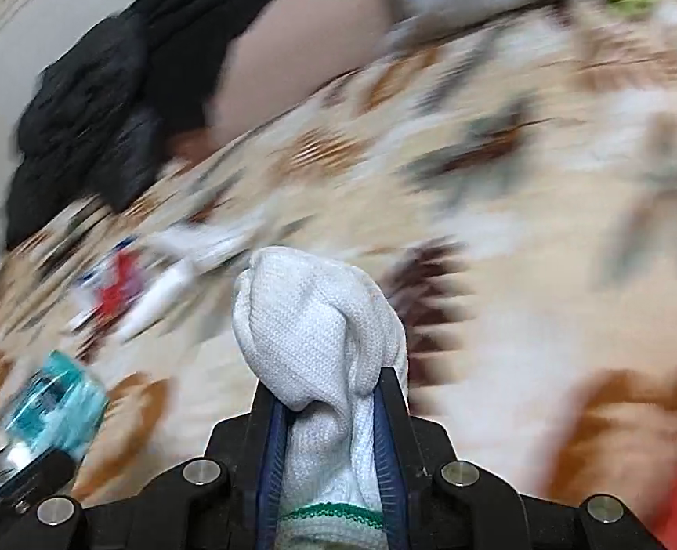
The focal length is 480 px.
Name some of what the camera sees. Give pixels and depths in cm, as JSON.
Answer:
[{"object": "white sock", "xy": [316, 341], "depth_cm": 10.2}]

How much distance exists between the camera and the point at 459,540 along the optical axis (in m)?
0.07

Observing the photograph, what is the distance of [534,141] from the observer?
13.92 inches

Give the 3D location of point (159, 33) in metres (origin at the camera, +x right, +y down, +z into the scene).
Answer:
(-0.327, -0.442, 0.760)

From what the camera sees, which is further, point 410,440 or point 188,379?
point 188,379

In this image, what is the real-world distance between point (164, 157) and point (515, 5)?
618 mm

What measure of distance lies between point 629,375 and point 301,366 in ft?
0.59

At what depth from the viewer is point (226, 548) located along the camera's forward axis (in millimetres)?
64

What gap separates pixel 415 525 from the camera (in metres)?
0.07

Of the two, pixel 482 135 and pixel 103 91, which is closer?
pixel 482 135

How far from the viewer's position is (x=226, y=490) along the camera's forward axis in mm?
75

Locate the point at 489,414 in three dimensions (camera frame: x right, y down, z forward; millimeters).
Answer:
(75, 69, 225)

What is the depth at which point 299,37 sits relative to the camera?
71.8 centimetres

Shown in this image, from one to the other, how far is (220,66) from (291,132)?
23.0cm

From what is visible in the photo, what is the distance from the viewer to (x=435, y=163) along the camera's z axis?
1.327 feet

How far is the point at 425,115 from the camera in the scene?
0.47 meters

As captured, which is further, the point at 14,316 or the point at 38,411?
the point at 14,316

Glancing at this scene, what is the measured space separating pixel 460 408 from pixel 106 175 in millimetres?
728
